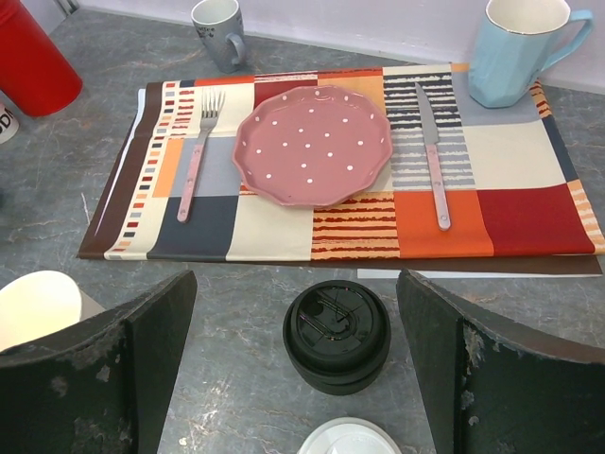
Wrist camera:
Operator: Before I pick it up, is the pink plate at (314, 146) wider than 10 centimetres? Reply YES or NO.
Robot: YES
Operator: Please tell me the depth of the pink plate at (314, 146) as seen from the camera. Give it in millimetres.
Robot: roughly 465 millimetres
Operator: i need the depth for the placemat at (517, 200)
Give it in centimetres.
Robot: roughly 39.8 centimetres
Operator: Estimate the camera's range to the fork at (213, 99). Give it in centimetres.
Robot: roughly 54.1 centimetres
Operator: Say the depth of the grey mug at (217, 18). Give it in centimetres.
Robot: roughly 53.5 centimetres
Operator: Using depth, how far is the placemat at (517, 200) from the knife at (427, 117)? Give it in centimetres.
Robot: roughly 15.3 centimetres
